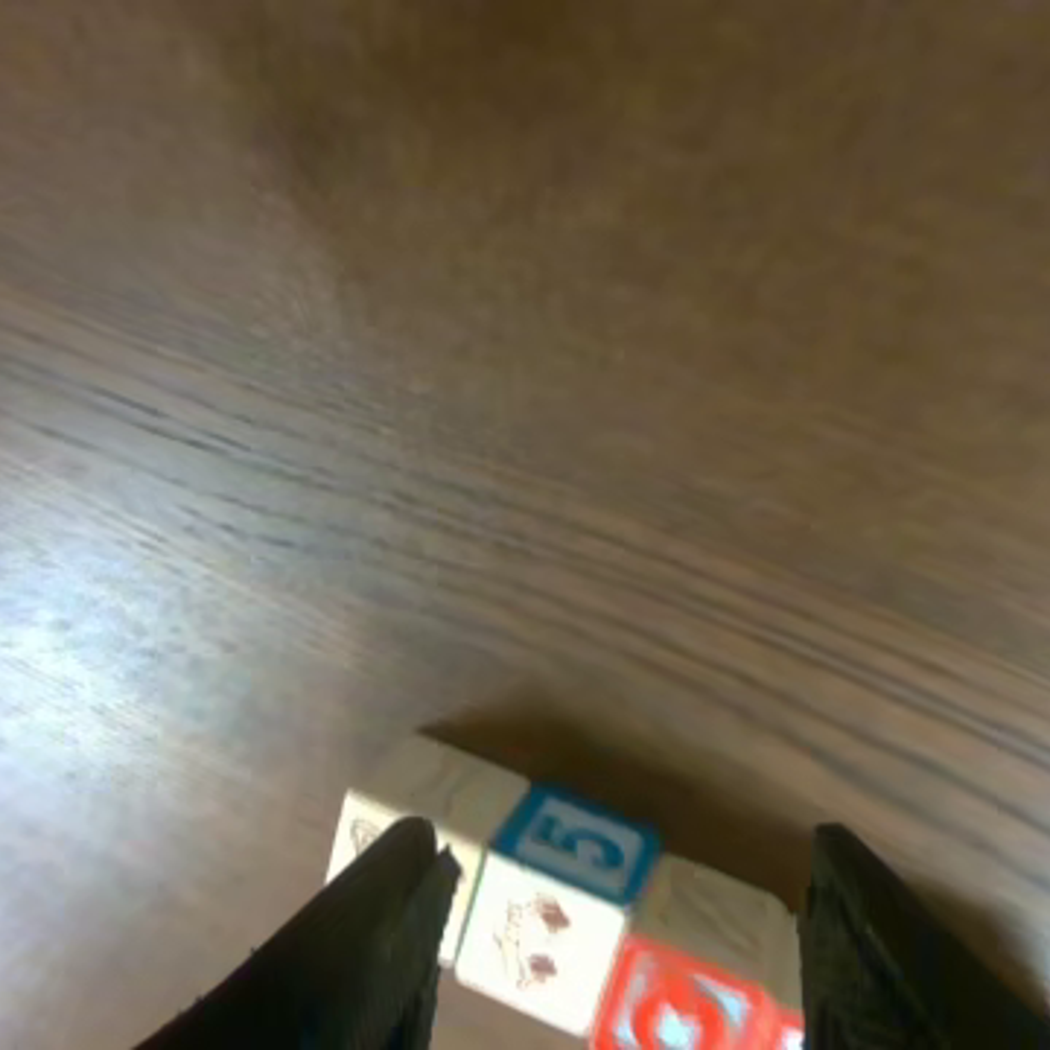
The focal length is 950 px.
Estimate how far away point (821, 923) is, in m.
0.086
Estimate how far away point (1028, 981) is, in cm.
19.3
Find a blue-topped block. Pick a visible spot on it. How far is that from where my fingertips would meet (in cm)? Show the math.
Where the fingertips would meet: pixel (614, 870), depth ≈ 9.5 cm
Blue-topped block: pixel (561, 835), depth ≈ 19.6 cm
Ahead = object depth − fingertip depth = 19.6 − 9.5 = 10.1 cm
Right of the fingertips ≈ -1.1 cm
Down from the fingertips ≈ 3.0 cm
Total distance = √(ahead² + right² + down²) = √(10.1² + (-1.1)² + 3.0²) = 10.6 cm
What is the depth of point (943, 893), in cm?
19.4
